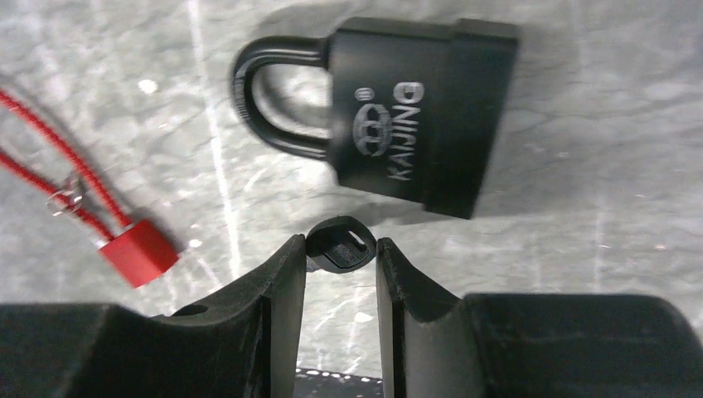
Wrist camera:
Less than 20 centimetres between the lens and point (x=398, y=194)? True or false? true
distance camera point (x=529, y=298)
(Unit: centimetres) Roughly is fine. 3 centimetres
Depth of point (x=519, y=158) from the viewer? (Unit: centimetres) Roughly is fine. 13 centimetres
